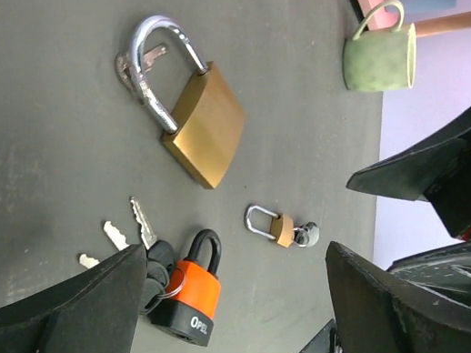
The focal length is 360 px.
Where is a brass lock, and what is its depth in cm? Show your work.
Location: (203, 128)
Endpoints: (139, 23), (228, 167)
Apparent size = sqrt((228 - 139)**2 + (167 - 23)**2) = 169 px
Real size ~ 10.1 cm
Depth = focal length * real size / apparent size = 360 * 10.1 / 169 = 21.5 cm
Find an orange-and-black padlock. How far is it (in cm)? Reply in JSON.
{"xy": [185, 315], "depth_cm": 20.5}
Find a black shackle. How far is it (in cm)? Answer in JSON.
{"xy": [206, 234], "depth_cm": 24.0}
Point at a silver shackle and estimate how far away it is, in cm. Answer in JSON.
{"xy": [154, 22], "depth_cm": 18.6}
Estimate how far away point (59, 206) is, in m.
0.159
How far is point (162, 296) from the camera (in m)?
0.201
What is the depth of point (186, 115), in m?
0.208
